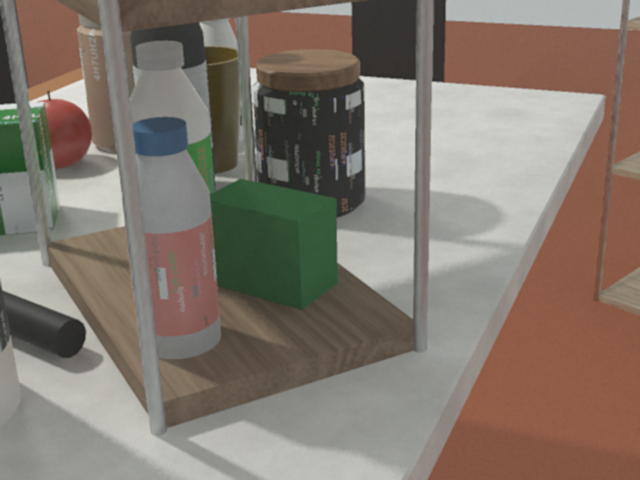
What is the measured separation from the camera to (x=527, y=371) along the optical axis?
196.4 centimetres

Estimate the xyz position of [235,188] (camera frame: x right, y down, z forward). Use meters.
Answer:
(-0.055, -0.034, 0.631)

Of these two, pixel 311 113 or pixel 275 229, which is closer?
pixel 275 229

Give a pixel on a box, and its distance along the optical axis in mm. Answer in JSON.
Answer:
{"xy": [274, 242], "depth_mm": 594}

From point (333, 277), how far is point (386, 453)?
0.525ft

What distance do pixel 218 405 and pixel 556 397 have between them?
4.775 ft

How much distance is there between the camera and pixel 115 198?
0.836 meters

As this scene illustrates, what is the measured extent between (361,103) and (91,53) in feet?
0.973

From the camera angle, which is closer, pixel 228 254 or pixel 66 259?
pixel 228 254

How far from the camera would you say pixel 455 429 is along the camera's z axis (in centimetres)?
178.8

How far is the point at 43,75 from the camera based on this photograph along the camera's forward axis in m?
4.341

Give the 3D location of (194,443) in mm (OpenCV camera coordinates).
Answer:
(-66, 107, 507)

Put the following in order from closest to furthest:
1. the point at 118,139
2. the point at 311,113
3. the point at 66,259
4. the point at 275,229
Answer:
the point at 118,139 < the point at 275,229 < the point at 66,259 < the point at 311,113

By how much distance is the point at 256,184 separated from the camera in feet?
2.087

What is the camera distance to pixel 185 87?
0.629 meters

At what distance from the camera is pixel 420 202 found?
1.789ft

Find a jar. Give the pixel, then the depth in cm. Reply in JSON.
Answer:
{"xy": [312, 124], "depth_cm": 73.7}

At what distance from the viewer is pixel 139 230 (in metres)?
0.467

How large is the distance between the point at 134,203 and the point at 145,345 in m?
0.078
